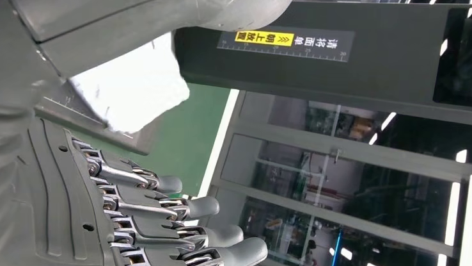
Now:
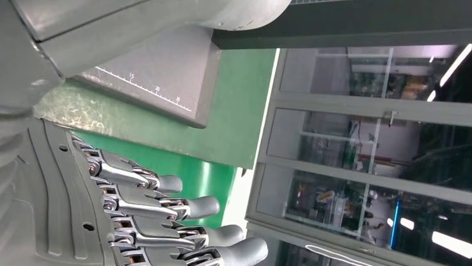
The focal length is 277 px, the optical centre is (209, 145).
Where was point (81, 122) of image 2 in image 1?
hidden
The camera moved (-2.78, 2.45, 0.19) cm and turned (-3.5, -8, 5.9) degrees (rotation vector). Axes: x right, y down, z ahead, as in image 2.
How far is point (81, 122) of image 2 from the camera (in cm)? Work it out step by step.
Match in image 1: hidden, so can't triangulate
Estimated depth ≈ 29.8 cm
